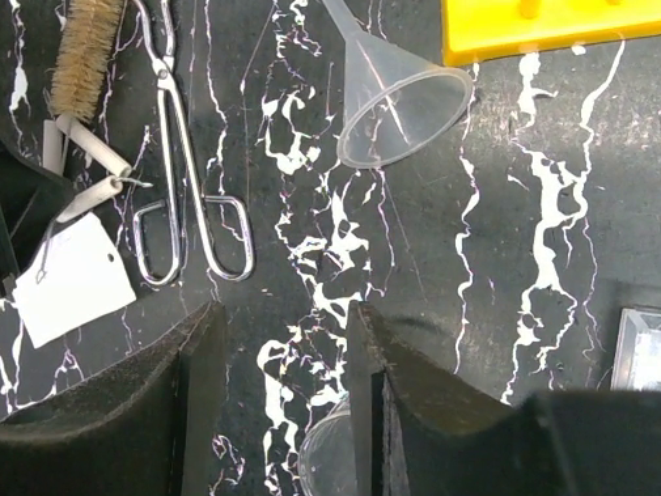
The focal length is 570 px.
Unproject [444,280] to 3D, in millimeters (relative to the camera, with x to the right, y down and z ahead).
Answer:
(55, 16, 280)

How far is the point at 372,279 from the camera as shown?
0.29 metres

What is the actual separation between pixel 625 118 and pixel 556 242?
60 mm

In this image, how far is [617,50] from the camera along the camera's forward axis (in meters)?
0.24

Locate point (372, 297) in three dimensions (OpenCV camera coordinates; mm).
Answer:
(21, 26, 293)

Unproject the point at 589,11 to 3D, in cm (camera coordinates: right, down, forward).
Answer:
(10.5, -9.6, 23.1)

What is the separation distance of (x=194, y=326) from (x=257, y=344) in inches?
7.99

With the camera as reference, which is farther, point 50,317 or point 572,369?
point 50,317

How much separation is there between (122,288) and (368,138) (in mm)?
178

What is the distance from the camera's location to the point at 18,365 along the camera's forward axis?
38.4 centimetres

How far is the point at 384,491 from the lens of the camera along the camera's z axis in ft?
0.27

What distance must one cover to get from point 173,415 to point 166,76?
0.838ft

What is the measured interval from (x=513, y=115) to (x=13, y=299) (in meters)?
0.33

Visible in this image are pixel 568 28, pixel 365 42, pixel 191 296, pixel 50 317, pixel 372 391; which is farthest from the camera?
pixel 50 317

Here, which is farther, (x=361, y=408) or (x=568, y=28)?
(x=568, y=28)

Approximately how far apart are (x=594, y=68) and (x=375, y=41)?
9.5 centimetres

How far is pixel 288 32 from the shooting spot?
0.942 ft

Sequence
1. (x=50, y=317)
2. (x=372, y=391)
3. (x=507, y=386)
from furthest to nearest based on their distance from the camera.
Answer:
(x=50, y=317) → (x=507, y=386) → (x=372, y=391)

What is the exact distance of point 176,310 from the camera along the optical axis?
1.097 ft

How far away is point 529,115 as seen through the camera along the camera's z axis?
257 millimetres

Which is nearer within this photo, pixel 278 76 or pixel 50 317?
pixel 278 76

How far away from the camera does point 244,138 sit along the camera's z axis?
11.96 inches

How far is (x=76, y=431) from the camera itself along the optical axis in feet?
0.20
